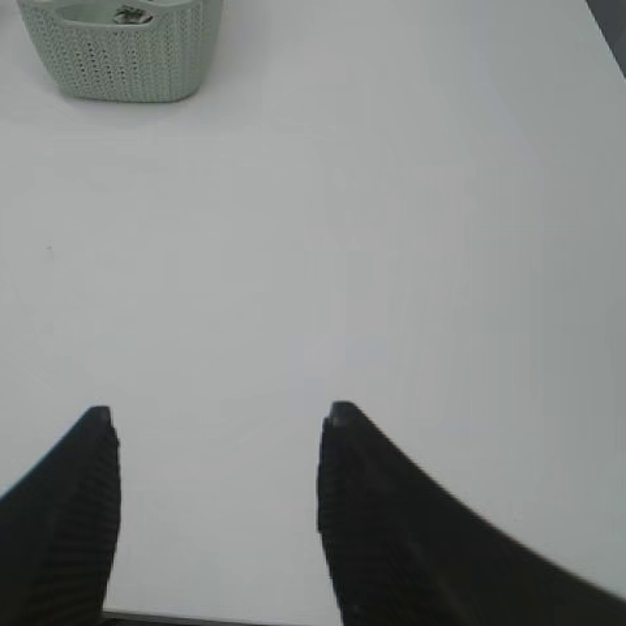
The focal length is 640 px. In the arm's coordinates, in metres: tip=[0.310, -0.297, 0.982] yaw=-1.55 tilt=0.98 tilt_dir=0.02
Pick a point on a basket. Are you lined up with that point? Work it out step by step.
Basket: pixel (124, 51)
Spot straight below the gripper: (207, 583)
Gap right in the picture ~ -0.060 m
Gap up in the picture ~ 0.359 m
Picture right, in the arm's axes = (cos(yaw), sin(yaw)) = (cos(-1.55), sin(-1.55)) = (0.021, -1.000)
Picture up, in the arm's axes = (-sin(yaw), cos(yaw)) = (1.000, 0.021)
Move = gap right * picture right + gap up * picture up = -0.060 * (0.021, -1.000) + 0.359 * (1.000, 0.021) = (0.358, 0.068) m
Target = tip + move = (0.310, -0.297) + (0.358, 0.068) = (0.668, -0.229) m
Length of the move = sqrt(0.358**2 + 0.068**2) = 0.364 m
Lined up (within 0.02 m)? 0.364 >= 0.02, so no
